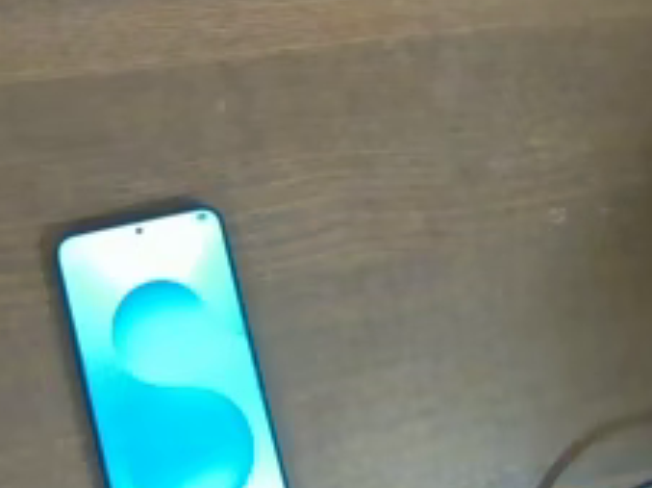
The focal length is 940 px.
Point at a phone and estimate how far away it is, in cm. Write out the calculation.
Position in the image: (191, 463)
Edge pixels: (92, 421), (260, 379)
Size in the image = sqrt((260 - 92)**2 + (421 - 379)**2) = 173 px
Real size ~ 7.4 cm
Distance from the camera = focal length * real size / size in the image = 940 * 7.4 / 173 = 40.2 cm
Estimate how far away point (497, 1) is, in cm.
50.1
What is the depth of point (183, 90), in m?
0.44
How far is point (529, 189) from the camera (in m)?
0.49
